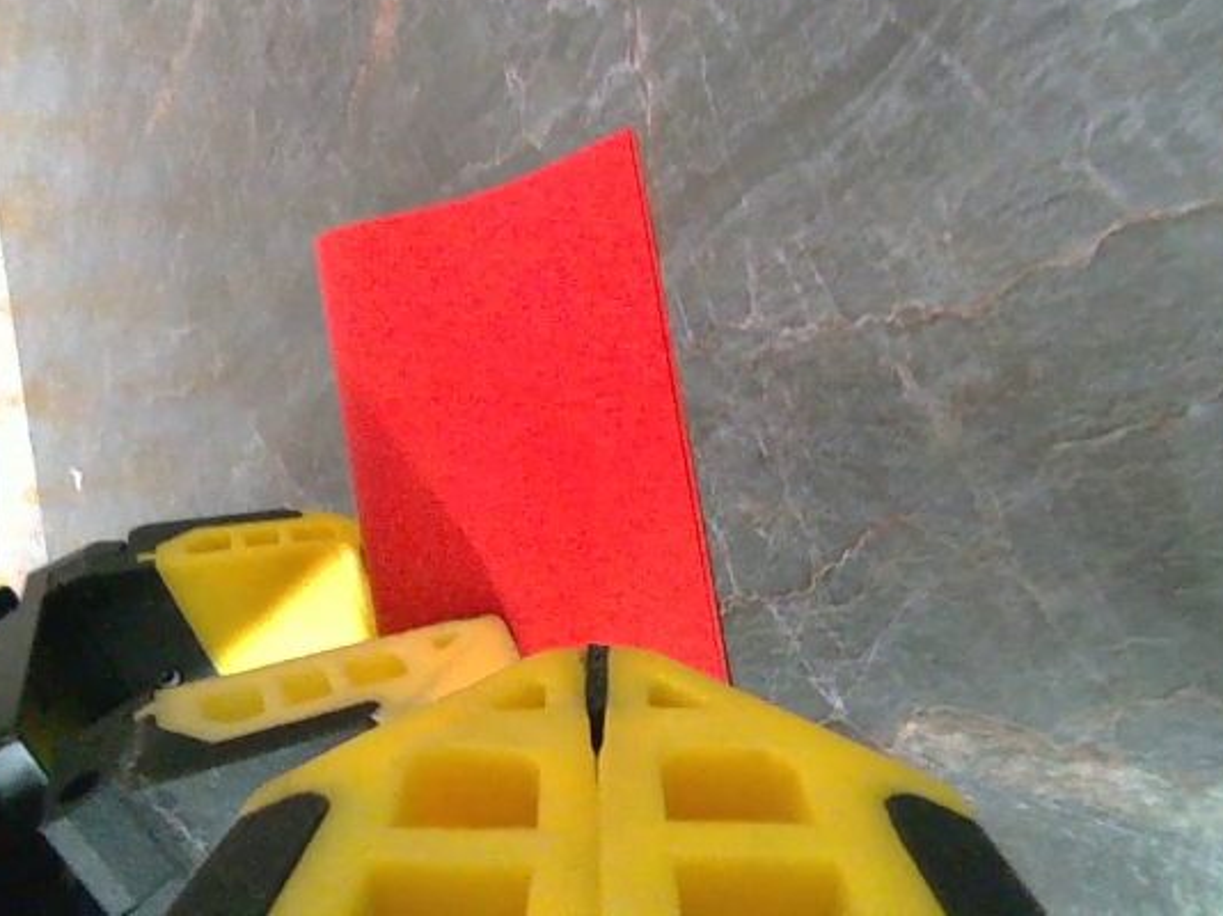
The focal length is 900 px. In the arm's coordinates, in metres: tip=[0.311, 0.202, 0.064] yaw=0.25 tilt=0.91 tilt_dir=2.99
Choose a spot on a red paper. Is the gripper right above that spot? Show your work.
Red paper: pixel (500, 344)
Spot straight below the gripper: (873, 579)
Error right in the image ≈ -0.082 m
Error up in the image ≈ 0.026 m
Image right, in the arm's axes = (cos(yaw), sin(yaw)) = (cos(0.25), sin(0.25)) = (0.969, 0.247)
Image up, in the arm's axes = (-sin(yaw), cos(yaw)) = (-0.247, 0.969)
Move = error right × image right + error up × image up = -0.082 × (0.969, 0.247) + 0.026 × (-0.247, 0.969) = (-0.086, 0.005) m
Goal = tip + move = (0.311, 0.202) + (-0.086, 0.005) = (0.225, 0.207) m
Distance to move = √((-0.086)² + 0.005²) = 0.086 m
Lined up (within 0.02 m)? 0.086 ≥ 0.02, so no
